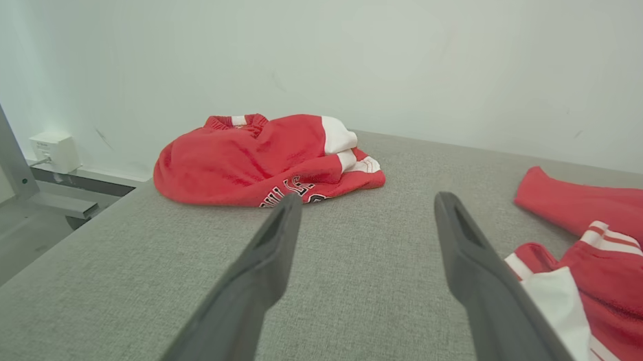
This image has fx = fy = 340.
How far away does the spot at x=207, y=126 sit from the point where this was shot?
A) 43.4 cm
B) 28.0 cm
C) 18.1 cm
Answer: A
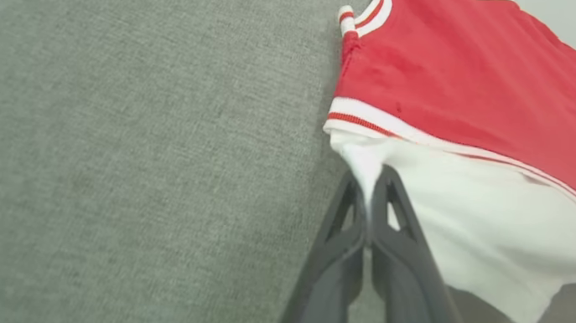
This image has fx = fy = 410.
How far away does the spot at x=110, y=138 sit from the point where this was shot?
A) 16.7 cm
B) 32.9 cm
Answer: A
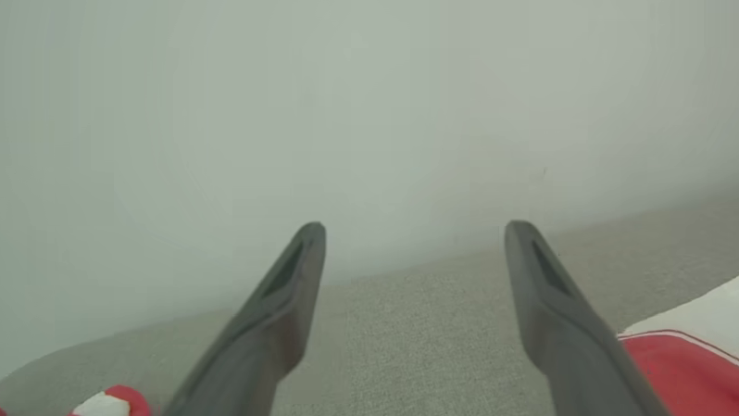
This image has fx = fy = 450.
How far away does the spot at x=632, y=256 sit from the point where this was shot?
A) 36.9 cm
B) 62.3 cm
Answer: A
